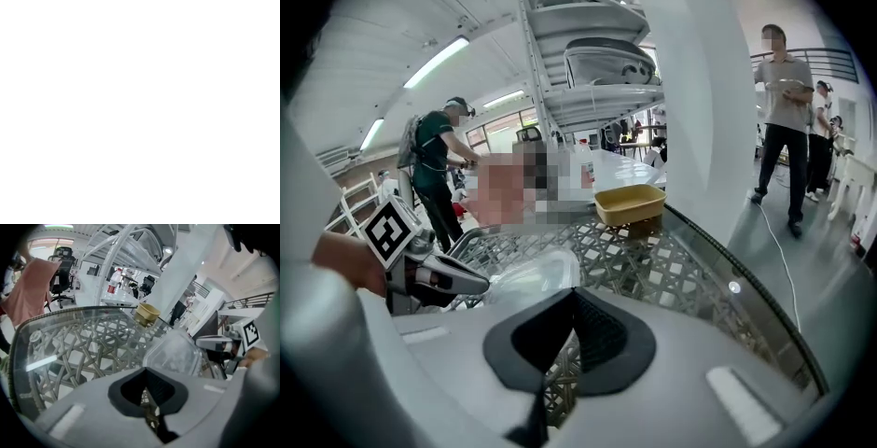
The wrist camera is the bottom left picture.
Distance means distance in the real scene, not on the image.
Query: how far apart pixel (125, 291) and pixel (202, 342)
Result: It's about 41.2 inches.
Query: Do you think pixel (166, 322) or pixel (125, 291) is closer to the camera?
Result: Pixel (166, 322) is in front.
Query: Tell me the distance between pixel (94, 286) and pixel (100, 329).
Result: About 12.8 inches, straight-line.
